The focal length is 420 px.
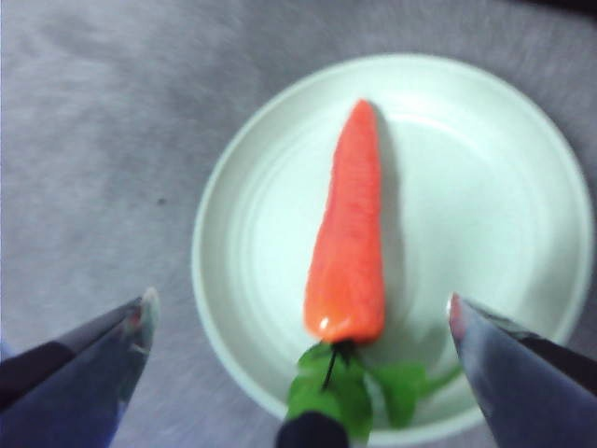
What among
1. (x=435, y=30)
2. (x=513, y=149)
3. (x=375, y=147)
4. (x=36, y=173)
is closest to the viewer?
(x=513, y=149)

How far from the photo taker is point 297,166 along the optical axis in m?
0.255

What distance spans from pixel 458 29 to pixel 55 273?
0.318 meters

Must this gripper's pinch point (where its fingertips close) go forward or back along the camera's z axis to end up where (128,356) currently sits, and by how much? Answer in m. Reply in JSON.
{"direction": "back", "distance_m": 0.043}

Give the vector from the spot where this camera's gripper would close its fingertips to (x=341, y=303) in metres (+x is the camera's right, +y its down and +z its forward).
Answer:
(0.016, 0.011, 0.058)

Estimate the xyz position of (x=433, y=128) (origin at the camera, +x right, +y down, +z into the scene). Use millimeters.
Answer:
(70, -52, 232)

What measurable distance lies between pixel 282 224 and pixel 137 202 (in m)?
0.117

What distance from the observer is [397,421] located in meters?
0.089

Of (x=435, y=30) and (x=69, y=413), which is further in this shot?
(x=435, y=30)

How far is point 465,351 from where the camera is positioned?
99 millimetres

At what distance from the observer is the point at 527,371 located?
0.075 metres

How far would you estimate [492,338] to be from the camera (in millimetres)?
87

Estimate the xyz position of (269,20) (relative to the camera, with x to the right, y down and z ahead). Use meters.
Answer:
(-0.027, -0.146, 0.305)

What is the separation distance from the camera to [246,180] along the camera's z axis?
25.4 cm

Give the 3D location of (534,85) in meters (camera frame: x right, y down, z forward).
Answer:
(0.122, -0.074, 0.227)

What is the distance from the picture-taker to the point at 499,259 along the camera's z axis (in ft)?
0.673

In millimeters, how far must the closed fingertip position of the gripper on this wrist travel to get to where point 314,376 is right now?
70

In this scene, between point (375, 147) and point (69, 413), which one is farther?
point (375, 147)

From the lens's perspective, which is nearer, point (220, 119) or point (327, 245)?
point (327, 245)

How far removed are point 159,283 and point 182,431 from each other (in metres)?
0.220

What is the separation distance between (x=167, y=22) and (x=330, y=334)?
0.287 m

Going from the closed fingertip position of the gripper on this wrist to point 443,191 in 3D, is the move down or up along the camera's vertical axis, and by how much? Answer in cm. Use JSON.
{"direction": "up", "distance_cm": 4.2}

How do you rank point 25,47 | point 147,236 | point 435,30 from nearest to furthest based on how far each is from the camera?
point 435,30 → point 147,236 → point 25,47

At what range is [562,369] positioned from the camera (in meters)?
0.068

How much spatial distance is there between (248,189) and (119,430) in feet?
0.682

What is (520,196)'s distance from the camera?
205 millimetres

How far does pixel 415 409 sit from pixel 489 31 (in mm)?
236
